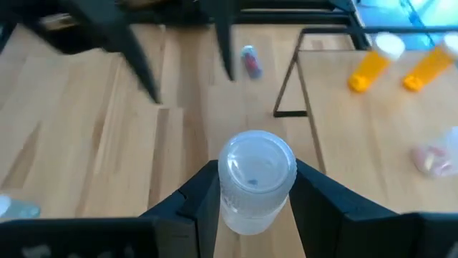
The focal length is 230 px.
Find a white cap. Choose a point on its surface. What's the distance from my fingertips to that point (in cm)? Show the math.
Where the fingertips would meet: at (256, 169), depth ≈ 10.9 cm
White cap: at (388, 46), depth ≈ 21.2 cm
Ahead = object depth - fingertip depth = 21.2 - 10.9 = 10.3 cm
Right of the fingertips ≈ 13.3 cm
Down from the fingertips ≈ -9.5 cm
Total distance = sqrt(ahead^2 + right^2 + down^2) = sqrt(10.3^2 + 13.3^2 + (-9.5)^2) = 19.3 cm
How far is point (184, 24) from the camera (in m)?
0.50
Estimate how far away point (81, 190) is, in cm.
33.6
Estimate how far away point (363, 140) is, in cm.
23.3
